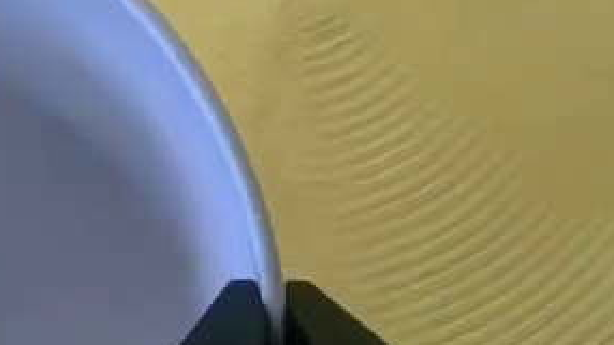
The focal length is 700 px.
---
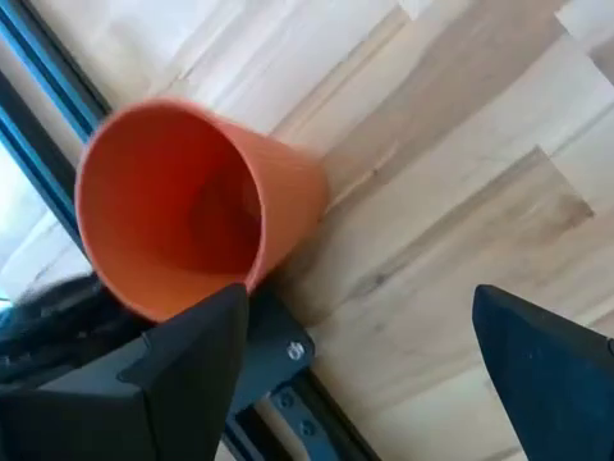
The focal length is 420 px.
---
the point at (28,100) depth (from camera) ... 28.1 centimeters.
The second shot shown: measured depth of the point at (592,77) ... 18.3 centimeters.
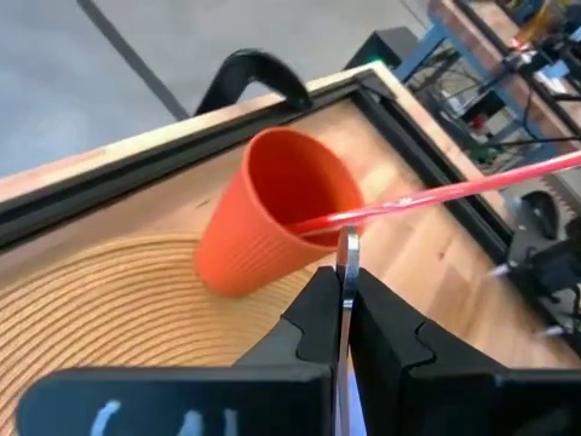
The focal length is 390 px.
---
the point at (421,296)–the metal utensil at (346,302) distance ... 33.4 centimeters.
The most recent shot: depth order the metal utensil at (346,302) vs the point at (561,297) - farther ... The point at (561,297).
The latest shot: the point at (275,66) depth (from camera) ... 38.8 centimeters.
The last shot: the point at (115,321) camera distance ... 22.8 centimeters.
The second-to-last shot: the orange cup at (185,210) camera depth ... 22.8 centimeters.
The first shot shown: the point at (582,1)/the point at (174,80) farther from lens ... The point at (582,1).
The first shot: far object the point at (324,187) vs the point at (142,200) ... The point at (324,187).
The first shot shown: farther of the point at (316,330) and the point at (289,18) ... The point at (289,18).
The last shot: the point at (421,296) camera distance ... 39.3 centimeters.
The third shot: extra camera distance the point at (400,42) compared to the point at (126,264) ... 151.7 centimeters.
